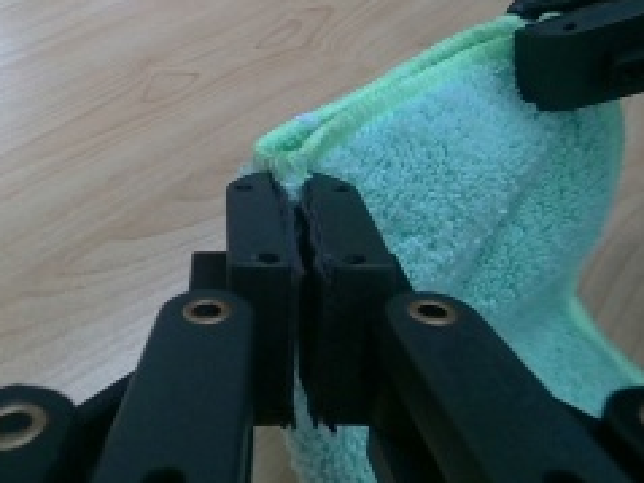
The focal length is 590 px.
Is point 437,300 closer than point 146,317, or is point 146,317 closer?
point 437,300

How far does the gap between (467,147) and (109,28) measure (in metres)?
0.20

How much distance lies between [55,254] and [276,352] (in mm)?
139

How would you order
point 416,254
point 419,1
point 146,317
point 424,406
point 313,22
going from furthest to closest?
point 419,1, point 313,22, point 146,317, point 416,254, point 424,406

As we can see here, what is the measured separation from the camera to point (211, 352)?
0.07 meters

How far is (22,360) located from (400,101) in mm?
131

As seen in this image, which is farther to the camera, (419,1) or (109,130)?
(419,1)

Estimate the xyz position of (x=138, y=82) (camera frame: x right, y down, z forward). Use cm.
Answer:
(-8.1, -7.1, 25.0)

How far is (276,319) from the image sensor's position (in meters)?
0.08

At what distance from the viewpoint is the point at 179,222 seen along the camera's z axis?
0.694 feet

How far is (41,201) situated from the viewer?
7.93 inches

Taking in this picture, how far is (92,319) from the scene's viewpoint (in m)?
0.18

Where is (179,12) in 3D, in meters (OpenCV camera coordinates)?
(-0.072, -0.116, 0.287)

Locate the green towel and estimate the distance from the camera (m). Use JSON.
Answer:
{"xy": [470, 192], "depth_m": 0.138}

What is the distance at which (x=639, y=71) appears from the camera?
0.473 ft

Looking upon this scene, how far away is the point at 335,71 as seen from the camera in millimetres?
288

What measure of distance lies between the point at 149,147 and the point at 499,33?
13.9 cm

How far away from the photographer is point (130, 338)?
0.593ft
